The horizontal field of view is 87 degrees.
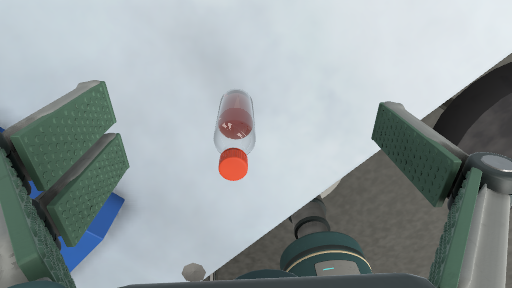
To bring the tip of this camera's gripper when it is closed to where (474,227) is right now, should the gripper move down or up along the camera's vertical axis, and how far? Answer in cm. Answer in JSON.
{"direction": "down", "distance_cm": 3.8}

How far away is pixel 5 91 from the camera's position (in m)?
0.381

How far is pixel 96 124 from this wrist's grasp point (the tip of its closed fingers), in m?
0.087

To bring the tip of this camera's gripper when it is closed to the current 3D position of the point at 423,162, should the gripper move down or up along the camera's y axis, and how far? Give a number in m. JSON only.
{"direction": "down", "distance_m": 0.022}

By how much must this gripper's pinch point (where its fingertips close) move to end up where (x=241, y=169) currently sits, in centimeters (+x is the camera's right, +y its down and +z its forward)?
(-0.9, 3.7, 8.2)

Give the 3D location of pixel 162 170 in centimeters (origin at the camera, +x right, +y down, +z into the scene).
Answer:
(-15.7, 4.5, 45.8)

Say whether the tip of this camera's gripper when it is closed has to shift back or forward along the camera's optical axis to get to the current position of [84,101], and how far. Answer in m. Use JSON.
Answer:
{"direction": "back", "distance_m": 0.037}

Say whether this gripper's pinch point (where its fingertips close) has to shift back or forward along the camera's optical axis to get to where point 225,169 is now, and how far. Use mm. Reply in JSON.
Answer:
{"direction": "forward", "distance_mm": 81}

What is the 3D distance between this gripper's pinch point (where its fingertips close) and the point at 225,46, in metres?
0.225

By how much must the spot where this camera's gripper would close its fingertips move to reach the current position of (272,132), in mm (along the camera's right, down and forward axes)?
(31, -5, 256)

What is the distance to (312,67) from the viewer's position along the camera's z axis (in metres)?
0.383

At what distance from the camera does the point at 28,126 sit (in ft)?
0.347

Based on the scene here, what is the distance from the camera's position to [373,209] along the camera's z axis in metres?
1.688

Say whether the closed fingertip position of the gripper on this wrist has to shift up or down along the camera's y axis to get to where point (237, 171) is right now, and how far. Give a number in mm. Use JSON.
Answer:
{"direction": "down", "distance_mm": 39}

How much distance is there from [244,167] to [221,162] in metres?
0.022

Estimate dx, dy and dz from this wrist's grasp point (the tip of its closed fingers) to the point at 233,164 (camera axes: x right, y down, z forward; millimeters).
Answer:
(-16, 32, 79)

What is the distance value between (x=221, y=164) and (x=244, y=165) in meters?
0.021

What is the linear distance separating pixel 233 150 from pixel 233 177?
0.026m

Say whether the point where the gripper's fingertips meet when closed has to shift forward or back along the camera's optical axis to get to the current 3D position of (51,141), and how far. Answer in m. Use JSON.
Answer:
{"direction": "back", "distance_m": 0.060}

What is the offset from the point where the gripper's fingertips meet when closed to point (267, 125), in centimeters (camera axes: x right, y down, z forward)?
(2.3, -1.6, 24.9)
